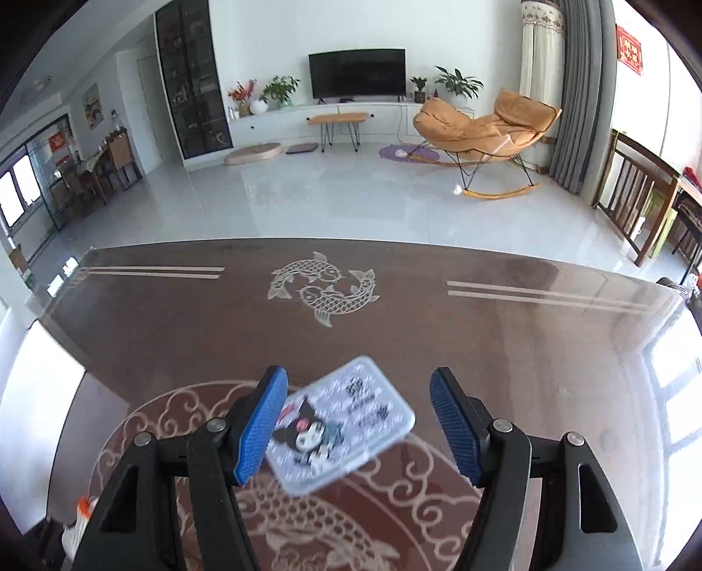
What margin of depth does the long low white cabinet at x=281, y=127 have over the orange-cushioned rocking chair at x=483, y=128? Roughly is fine. Say it as you would aloud.

one hundred twelve centimetres

Of the glossy tiled floor at x=351, y=198 and the flat-screen television at x=356, y=73, which is a longer way from the camera?

the flat-screen television

Would the surface at x=459, y=182 be farther from the viewpoint than the dark patterned table at x=505, y=325? True or false?

true

Which is farther from the spot the photo was taken from, the surface at x=165, y=152 or the surface at x=275, y=293?

the surface at x=165, y=152

Distance of the surface at x=441, y=486 from the lens? Roughly is fine. Say it as you would aloud.

thirteen centimetres

how far apart the dark patterned table at x=505, y=325 and the orange-cushioned rocking chair at x=483, y=128
Roughly is fine. Say it as you would aloud.

one hundred thirty-six centimetres

